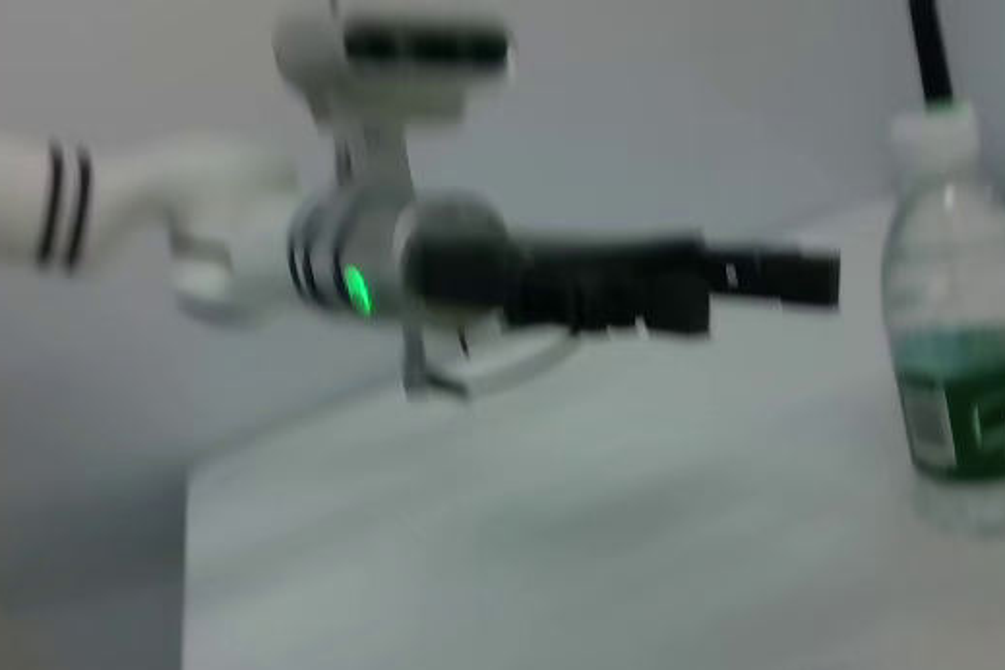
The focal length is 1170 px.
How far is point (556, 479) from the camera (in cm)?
67.0
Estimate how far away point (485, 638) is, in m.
0.544
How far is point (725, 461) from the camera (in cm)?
62.5
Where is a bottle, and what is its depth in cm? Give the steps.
Pixel: (961, 279)
Edge pixels: (929, 110), (1003, 533)
Apparent size = sqrt((1003 - 929)**2 + (533 - 110)**2) = 429 px
True size ~ 17.5 cm
Depth = focal length * true size / apparent size = 1170 * 17.5 / 429 = 47.7 cm
